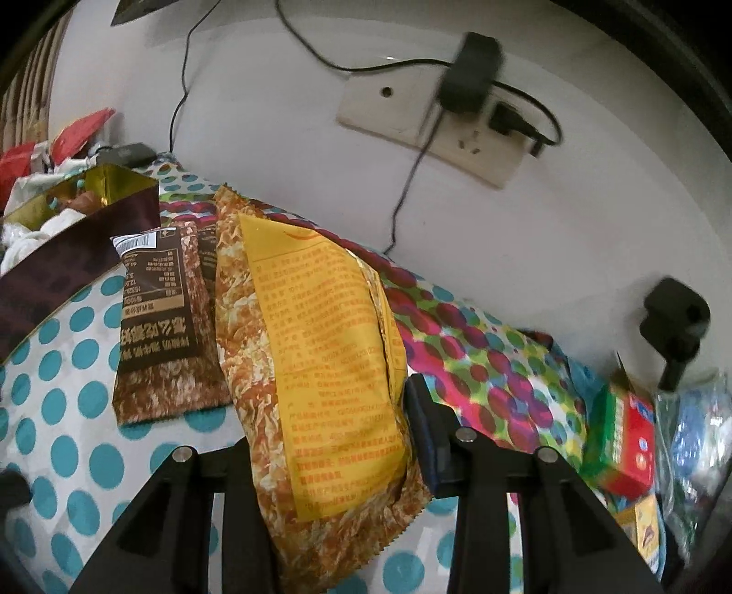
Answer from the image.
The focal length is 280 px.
### The spot at pixel (x=352, y=302) — depth?
3.8 inches

### How much distance separates the camera from the spot at pixel (x=242, y=152)?
16.4 inches

### How far from the camera would you say the spot at pixel (x=311, y=282) is?
3.8 inches

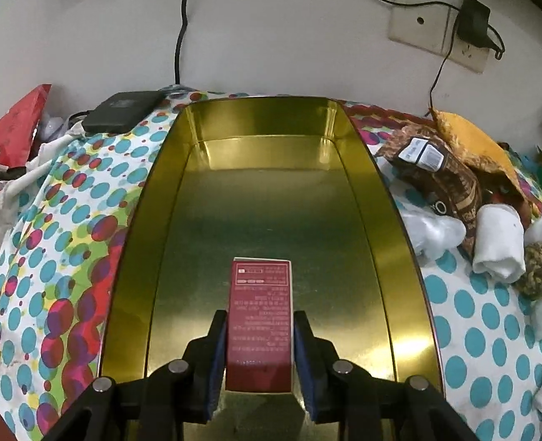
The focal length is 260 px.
### The spot at pixel (x=384, y=398) — depth?
2.4 inches

### How much distance separates the camera from the spot at pixel (x=311, y=207)?
8.2 inches

### How far from the camera would you say the spot at pixel (x=149, y=75) is?
13.5 inches

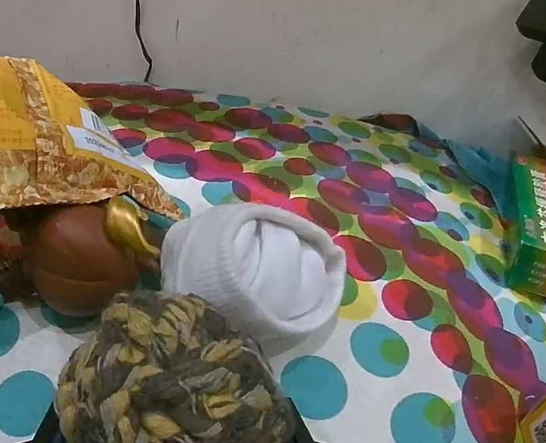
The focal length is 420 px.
### The spot at pixel (x=270, y=307) — depth?
4.5 inches

### How much distance separates the camera from the spot at pixel (x=449, y=75)?
11.3 inches

### How far from the camera would you say the spot at pixel (x=40, y=195) is?
4.5 inches

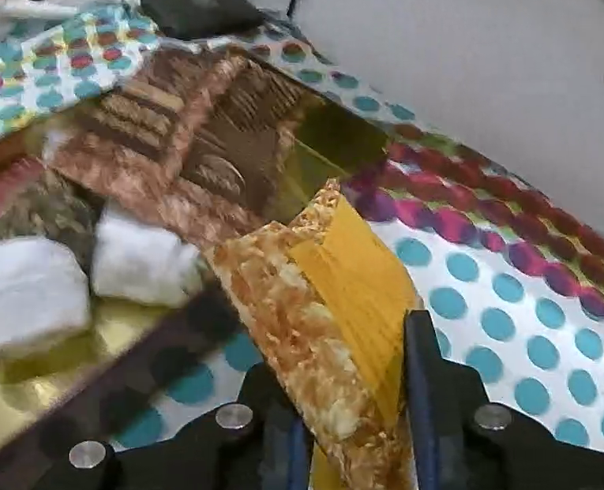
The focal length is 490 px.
### The spot at pixel (x=538, y=58) — depth?
12.9 inches

### How much distance separates the camera from the spot at pixel (x=519, y=191)?
14.8 inches

### How far from the camera would you say the spot at pixel (x=71, y=210) is?
8.5 inches

